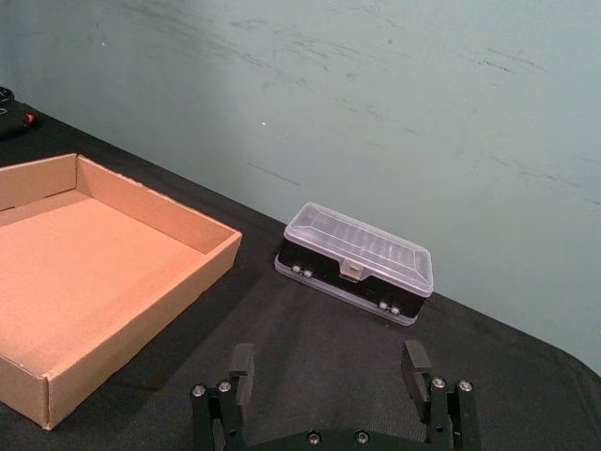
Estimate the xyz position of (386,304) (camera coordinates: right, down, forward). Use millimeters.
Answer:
(86, 78, 368)

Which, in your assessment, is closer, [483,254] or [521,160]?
[521,160]

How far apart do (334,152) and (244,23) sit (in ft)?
0.937

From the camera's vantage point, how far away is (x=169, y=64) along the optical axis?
746mm

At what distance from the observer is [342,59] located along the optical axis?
0.633 m

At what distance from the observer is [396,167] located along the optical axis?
66.6 centimetres

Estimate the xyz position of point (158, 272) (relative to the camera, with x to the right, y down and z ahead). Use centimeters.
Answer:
(-12.4, 4.0, 32.3)

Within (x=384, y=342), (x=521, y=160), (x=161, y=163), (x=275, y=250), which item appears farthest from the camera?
(x=161, y=163)

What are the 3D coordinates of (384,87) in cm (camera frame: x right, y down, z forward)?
(14.3, -23.5, 62.6)

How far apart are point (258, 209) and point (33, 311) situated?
0.563 m

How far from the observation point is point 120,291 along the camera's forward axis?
28.9cm

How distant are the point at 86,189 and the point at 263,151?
40.3cm

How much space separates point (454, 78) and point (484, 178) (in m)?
0.172

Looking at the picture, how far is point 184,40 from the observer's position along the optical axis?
71.7 centimetres

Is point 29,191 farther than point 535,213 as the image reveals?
No

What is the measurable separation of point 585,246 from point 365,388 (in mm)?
532

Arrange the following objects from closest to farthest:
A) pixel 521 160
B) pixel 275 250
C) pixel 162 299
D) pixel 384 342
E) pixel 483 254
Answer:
pixel 162 299 < pixel 384 342 < pixel 275 250 < pixel 521 160 < pixel 483 254

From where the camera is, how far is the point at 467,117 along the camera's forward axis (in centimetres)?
59.8

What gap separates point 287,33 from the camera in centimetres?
64.8

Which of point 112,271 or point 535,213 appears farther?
point 535,213

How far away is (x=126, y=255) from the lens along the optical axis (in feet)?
1.075

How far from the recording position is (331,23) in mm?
618

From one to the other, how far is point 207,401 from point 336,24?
2.091 ft
